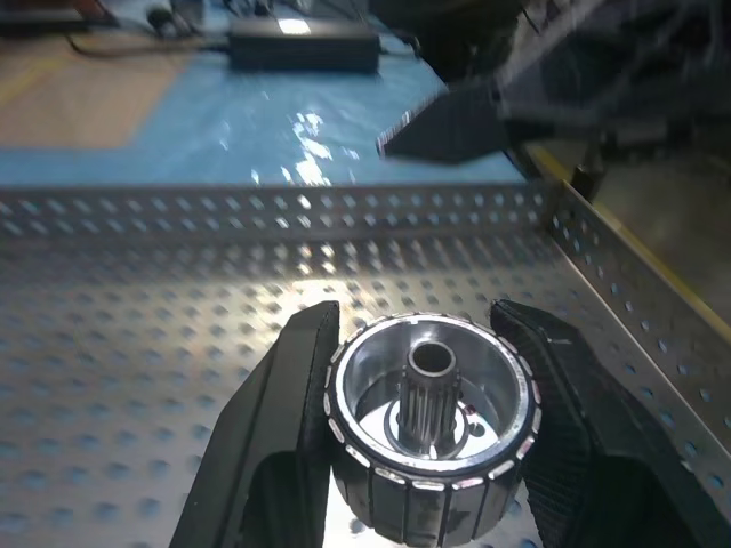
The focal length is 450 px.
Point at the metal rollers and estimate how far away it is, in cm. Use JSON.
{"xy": [428, 427], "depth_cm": 7.3}
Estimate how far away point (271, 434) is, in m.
0.062
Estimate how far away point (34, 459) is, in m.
0.161
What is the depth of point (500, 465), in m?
0.066
